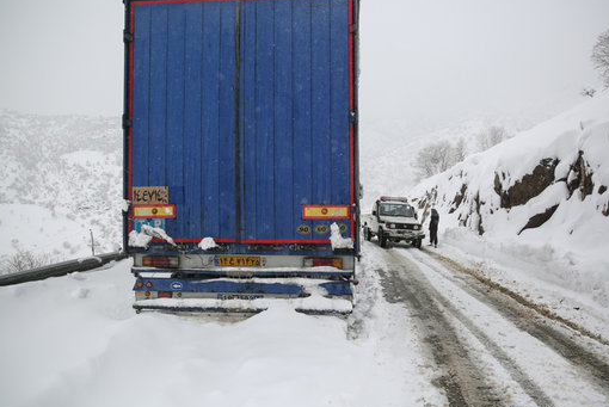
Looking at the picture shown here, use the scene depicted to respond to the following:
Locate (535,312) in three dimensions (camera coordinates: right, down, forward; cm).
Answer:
(417, 196, 572)

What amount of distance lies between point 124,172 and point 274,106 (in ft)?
7.55

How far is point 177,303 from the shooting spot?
188 inches

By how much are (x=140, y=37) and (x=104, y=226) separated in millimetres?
21010

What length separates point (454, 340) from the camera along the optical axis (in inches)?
180

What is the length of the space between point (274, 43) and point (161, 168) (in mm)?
2354

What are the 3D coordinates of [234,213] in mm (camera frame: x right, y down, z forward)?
(-960, 132, 4644)

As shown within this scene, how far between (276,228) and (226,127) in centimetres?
158

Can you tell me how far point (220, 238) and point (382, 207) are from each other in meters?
12.6

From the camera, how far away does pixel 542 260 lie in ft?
27.7

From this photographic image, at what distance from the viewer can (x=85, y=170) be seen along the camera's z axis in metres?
36.5

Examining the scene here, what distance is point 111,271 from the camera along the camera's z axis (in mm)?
7962

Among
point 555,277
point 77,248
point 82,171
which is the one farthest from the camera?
point 82,171

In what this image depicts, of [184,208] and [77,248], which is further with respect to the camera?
[77,248]

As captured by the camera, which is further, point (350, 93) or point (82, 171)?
point (82, 171)

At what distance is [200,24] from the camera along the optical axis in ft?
15.5

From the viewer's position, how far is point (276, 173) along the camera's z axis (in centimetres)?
459

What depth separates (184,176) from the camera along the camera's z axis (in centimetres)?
473

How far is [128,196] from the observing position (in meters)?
4.84

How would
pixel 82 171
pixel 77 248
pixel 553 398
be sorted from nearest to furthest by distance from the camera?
pixel 553 398
pixel 77 248
pixel 82 171

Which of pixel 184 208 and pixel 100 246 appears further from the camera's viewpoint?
pixel 100 246

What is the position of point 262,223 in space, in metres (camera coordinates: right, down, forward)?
(-0.58, 0.28, 4.61)

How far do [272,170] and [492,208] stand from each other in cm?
1277
